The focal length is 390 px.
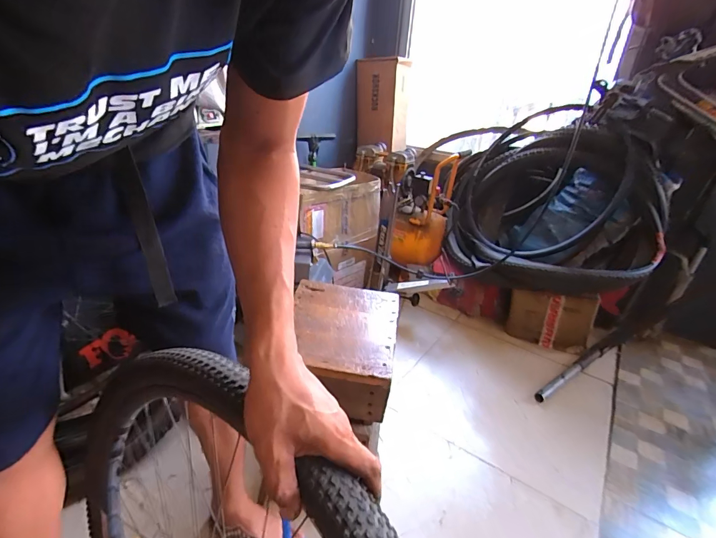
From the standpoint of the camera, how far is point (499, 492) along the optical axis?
38.56 inches

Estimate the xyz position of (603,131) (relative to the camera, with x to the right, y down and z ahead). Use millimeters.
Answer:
(812, -453, 1278)

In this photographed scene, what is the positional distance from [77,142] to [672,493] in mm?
1366

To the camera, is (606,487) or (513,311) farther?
(513,311)

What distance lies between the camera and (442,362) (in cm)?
143.4

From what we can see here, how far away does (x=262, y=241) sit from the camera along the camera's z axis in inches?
14.53

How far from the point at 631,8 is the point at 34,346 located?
185.8cm

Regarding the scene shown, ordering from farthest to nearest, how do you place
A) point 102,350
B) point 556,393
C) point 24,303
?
point 556,393 > point 102,350 > point 24,303

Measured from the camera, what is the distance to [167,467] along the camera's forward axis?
3.172ft

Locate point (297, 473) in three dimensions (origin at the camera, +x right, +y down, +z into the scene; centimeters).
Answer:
(-4.9, 16.4, 31.2)

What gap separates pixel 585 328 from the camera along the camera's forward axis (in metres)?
1.45

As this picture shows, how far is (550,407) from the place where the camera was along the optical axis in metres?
1.21

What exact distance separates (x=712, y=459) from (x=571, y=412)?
1.092ft

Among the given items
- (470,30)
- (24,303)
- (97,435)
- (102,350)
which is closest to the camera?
(24,303)

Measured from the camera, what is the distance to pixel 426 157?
206.7cm

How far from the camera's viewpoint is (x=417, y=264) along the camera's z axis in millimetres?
1679

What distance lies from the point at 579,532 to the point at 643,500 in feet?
0.70

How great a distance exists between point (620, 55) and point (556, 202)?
57.1 centimetres

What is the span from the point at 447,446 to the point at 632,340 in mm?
1033

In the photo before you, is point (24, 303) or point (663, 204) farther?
point (663, 204)

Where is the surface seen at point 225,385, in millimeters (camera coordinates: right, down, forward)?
(-126, 111, 368)

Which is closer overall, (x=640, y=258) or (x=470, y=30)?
(x=640, y=258)

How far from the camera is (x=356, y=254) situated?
1607 millimetres
